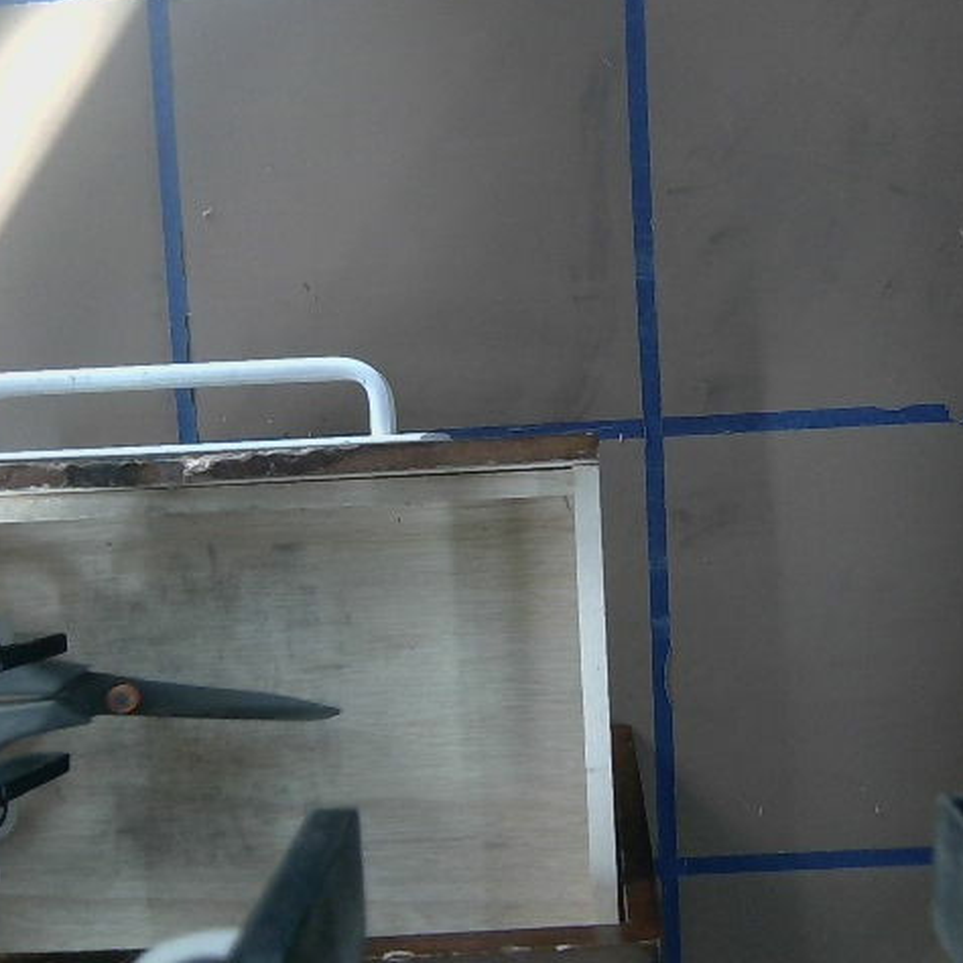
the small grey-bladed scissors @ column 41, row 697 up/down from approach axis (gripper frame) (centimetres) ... 4.9 down
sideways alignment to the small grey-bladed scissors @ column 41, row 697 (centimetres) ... 22.0 to the left
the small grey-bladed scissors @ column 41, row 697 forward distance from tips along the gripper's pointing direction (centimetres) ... 19.9
